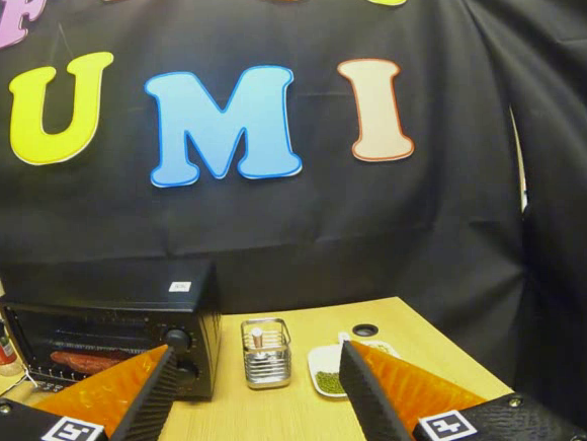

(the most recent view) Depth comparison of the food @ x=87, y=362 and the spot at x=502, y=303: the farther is the spot at x=502, y=303.
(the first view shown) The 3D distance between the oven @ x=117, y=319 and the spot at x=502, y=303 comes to ninety-one centimetres.
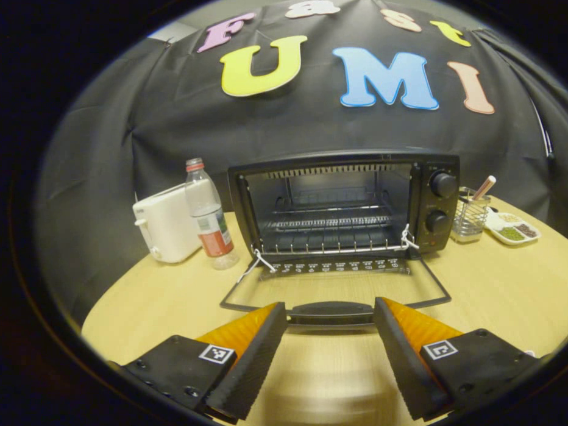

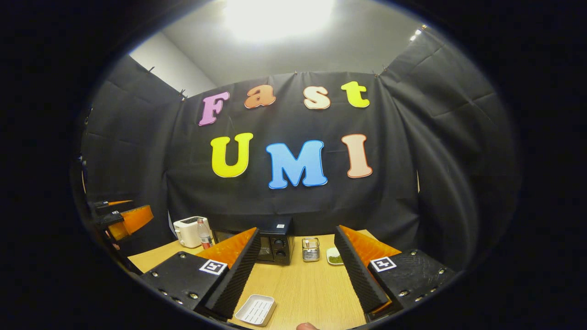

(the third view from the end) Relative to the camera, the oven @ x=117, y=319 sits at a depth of thirty-six centimetres.
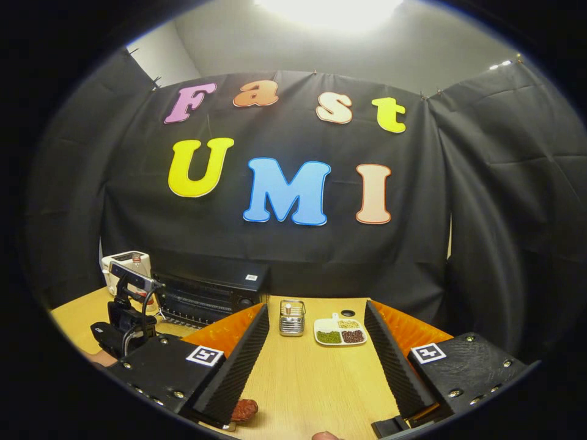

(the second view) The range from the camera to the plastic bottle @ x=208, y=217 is thirty-three centimetres.
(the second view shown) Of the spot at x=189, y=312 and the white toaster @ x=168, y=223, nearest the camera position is the spot at x=189, y=312.
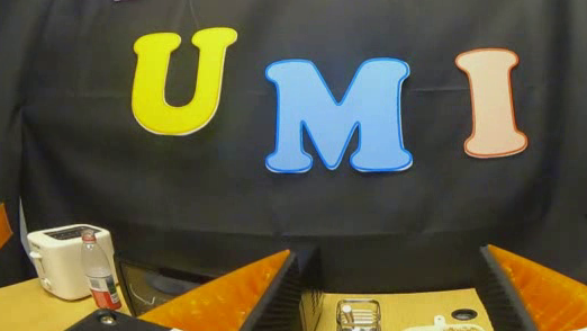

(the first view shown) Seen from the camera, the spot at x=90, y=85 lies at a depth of sixty-two centimetres.
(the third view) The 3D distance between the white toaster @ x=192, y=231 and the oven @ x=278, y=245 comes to forty-eight centimetres.
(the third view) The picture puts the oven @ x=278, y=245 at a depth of forty-eight centimetres.
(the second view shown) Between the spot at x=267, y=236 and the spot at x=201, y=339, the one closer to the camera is the spot at x=201, y=339.
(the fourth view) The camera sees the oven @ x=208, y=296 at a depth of fifty-six centimetres.
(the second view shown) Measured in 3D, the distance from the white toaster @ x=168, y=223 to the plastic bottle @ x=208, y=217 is fourteen centimetres.
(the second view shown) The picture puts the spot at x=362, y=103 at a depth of forty-nine centimetres.
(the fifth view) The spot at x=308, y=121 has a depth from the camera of eighty-five centimetres.
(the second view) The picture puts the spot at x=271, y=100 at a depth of fifty-five centimetres.
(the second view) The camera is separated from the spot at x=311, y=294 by twenty-seven centimetres.
